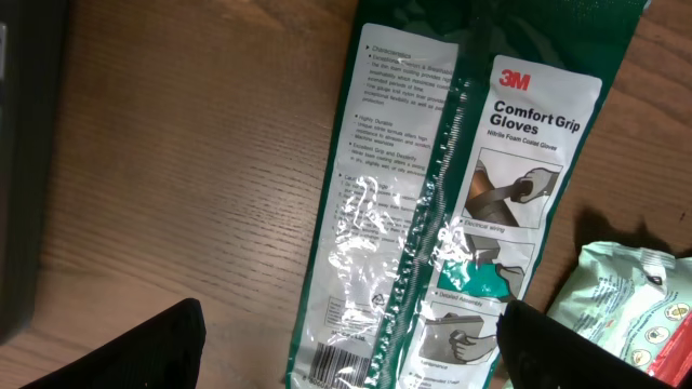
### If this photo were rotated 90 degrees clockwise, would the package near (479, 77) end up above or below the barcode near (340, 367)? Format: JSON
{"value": "below"}

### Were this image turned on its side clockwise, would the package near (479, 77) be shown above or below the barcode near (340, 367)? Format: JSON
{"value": "below"}

